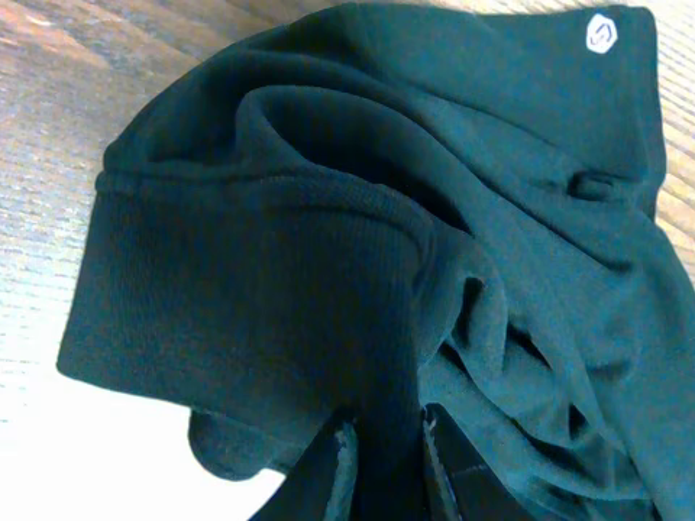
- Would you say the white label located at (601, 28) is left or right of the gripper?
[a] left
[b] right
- [b]
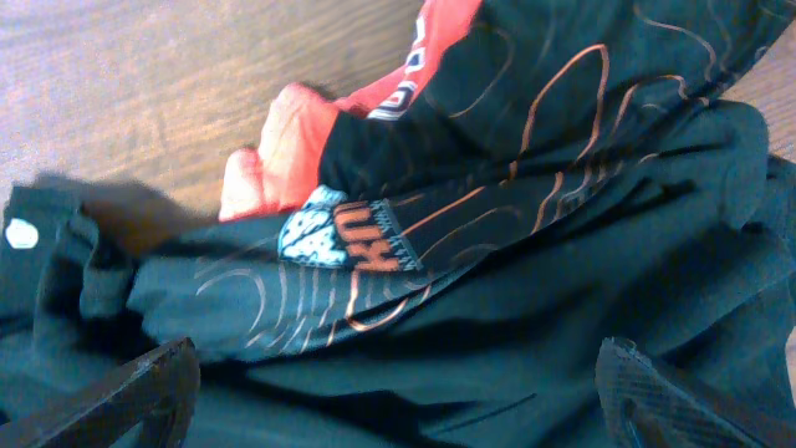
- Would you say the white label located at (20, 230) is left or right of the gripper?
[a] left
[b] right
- [a]
